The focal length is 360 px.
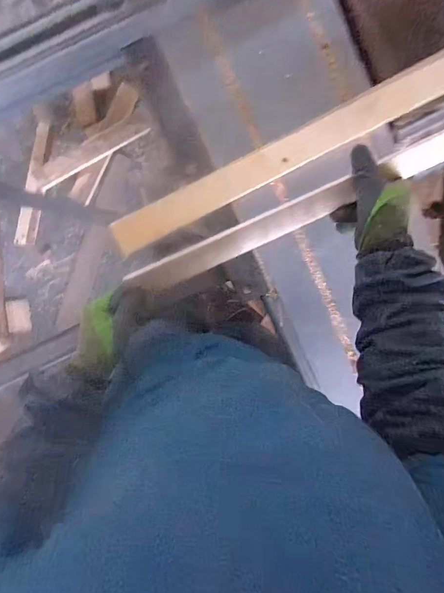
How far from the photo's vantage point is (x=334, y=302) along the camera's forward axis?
69.9 cm

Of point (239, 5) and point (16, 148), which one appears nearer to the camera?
point (239, 5)

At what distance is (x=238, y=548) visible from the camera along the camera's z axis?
36.4cm

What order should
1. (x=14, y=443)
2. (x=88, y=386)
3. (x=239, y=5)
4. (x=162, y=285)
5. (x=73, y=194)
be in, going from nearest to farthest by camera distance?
1. (x=14, y=443)
2. (x=88, y=386)
3. (x=162, y=285)
4. (x=239, y=5)
5. (x=73, y=194)

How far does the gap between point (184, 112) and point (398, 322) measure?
0.459m

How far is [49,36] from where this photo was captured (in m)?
0.589

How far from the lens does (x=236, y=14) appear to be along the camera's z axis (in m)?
0.607

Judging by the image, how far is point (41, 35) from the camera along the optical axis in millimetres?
582

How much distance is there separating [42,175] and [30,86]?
80.4 centimetres

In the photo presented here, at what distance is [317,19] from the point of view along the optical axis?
0.632 m

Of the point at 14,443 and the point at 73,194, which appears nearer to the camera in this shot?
the point at 14,443

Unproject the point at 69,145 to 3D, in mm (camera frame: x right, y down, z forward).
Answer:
(-655, -647, 1482)

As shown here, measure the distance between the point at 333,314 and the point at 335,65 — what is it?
0.443 meters

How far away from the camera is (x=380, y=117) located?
630mm

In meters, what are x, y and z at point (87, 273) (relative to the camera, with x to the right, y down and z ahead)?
(-0.586, -0.101, 1.516)

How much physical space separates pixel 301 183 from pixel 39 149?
1280 millimetres

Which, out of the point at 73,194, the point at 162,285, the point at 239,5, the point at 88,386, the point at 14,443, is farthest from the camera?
the point at 73,194

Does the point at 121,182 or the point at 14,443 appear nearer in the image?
the point at 14,443

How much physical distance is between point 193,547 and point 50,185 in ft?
4.567

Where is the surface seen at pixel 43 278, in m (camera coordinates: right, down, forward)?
(-0.774, -0.081, 1.497)

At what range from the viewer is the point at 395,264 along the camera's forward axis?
0.429m

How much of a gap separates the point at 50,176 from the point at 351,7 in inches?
45.75

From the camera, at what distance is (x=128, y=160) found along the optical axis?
1.444m
